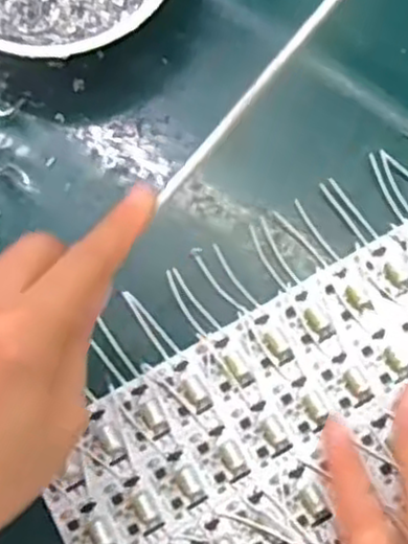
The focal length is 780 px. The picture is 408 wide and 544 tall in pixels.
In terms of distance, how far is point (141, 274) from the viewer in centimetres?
38.3

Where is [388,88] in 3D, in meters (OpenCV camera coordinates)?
(0.096, -0.096, 0.398)

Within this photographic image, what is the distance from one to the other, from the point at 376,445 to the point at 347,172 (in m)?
0.136

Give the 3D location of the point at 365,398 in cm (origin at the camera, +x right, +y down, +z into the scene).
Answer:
(7.6, 5.9, 36.1)

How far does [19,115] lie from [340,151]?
16.9cm

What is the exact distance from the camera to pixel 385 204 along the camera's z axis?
38.3cm

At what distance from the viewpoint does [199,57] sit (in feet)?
1.385

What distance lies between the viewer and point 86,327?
0.298 metres

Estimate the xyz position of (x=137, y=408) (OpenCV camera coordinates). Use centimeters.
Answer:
(-3.1, 6.4, 37.0)

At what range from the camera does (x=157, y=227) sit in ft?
1.277

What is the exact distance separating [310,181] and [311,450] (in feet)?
0.435

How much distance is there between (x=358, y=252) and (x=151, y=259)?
10.2 cm

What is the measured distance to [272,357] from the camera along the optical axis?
1.213 ft

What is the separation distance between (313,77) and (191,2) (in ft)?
0.276

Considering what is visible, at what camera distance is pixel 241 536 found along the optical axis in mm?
351

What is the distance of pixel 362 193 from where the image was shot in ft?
1.266

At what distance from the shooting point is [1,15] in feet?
1.378

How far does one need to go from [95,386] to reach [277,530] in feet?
0.353
